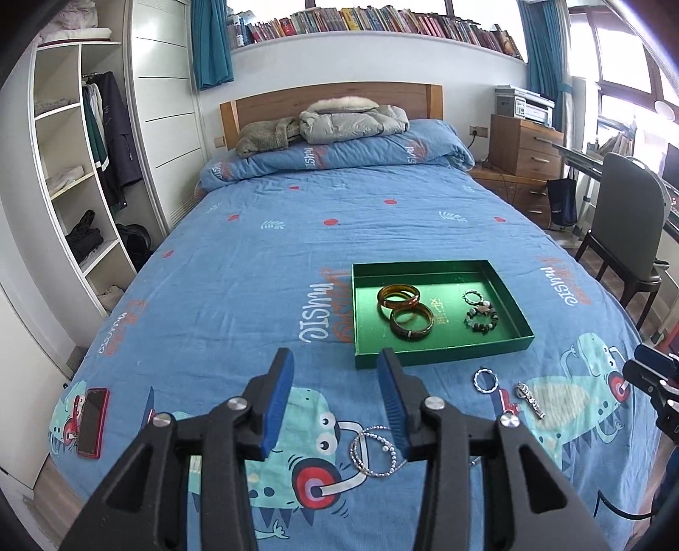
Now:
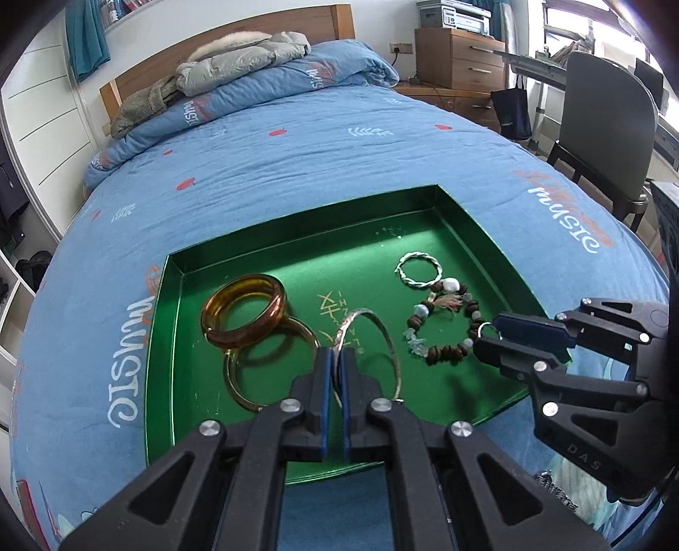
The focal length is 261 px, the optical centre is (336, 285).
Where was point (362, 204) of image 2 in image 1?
[451, 264]
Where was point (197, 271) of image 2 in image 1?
[364, 277]
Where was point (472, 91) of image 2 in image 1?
[531, 178]
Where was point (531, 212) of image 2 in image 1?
[538, 280]
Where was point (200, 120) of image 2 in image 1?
[316, 166]
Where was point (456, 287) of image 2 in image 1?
[488, 304]
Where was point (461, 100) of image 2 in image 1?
[522, 186]
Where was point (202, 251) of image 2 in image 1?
[371, 267]
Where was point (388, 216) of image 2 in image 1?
[461, 272]
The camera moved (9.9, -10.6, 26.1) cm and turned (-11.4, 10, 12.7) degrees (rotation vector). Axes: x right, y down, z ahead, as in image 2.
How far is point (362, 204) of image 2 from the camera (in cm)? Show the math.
Same point in image 1: (451, 264)
Lens distortion: too large to triangulate
Depth ≈ 25.2 cm
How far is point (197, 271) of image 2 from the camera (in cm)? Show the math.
Same point in image 1: (364, 277)
Lens distortion: too large to triangulate
Depth ≈ 25.2 cm
